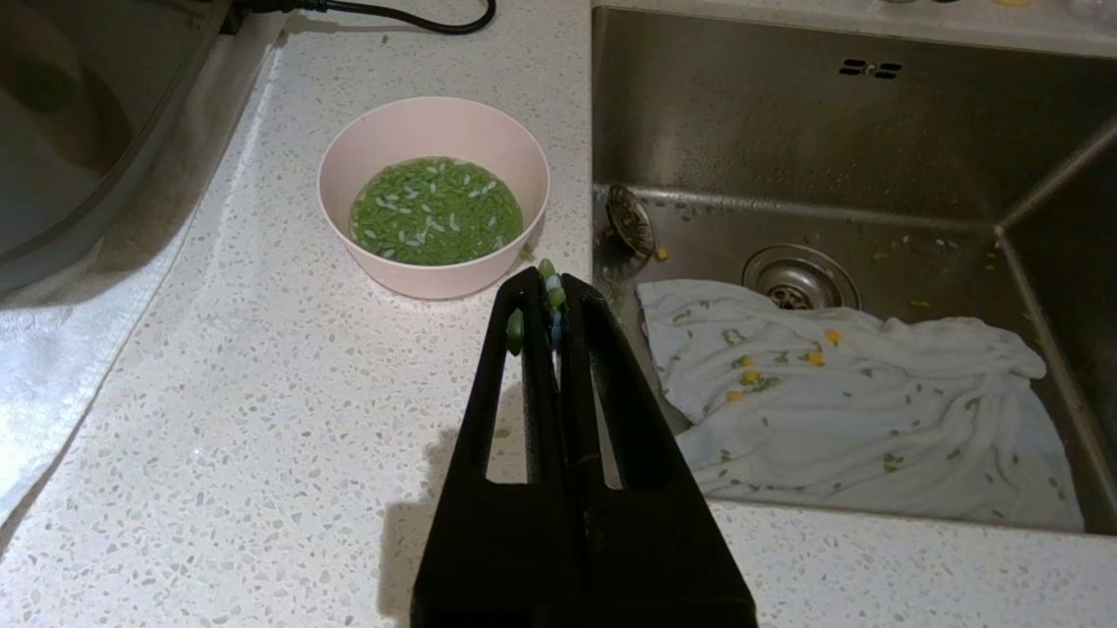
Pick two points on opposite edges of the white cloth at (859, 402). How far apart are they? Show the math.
True size ≈ 35.7 cm
Endpoints: (660, 384), (1050, 421)
Size in pixels = √((1050 - 660)² + (421 - 384)²) = 392 px
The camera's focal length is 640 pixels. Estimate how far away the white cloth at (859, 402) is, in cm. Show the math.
Depth = focal length · true size / size in pixels = 640 · 35.7 / 392 = 58.3 cm
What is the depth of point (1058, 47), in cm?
52.5
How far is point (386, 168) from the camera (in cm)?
37.8
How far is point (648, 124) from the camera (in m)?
0.605
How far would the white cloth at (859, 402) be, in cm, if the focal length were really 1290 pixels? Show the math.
Depth = focal length · true size / size in pixels = 1290 · 35.7 / 392 = 117.5 cm
